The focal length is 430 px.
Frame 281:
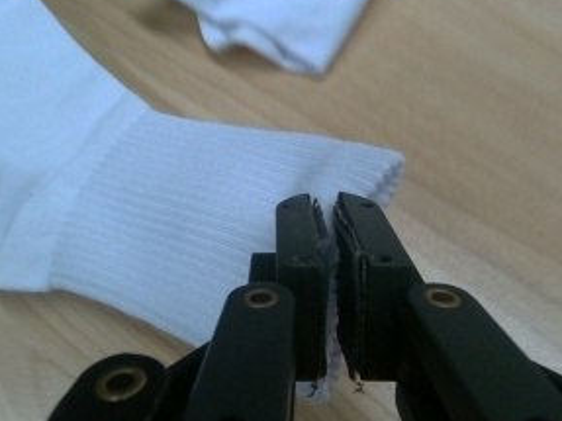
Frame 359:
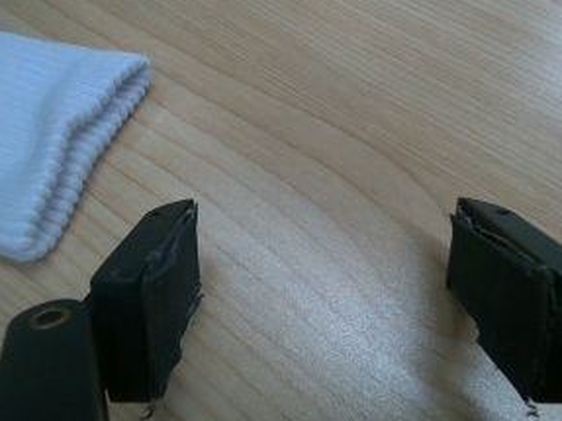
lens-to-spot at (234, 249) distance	112mm.
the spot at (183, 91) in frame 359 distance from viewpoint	137mm.
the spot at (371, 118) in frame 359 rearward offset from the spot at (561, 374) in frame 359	65mm.
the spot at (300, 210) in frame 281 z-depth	105mm.
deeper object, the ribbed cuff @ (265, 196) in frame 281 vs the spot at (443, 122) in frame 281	The spot at (443, 122) in frame 281.
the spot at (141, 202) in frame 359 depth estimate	119mm.
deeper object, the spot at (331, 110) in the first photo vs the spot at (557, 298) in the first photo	The spot at (331, 110) in the first photo.
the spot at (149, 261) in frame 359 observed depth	68mm.
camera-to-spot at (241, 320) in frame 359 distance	104mm.
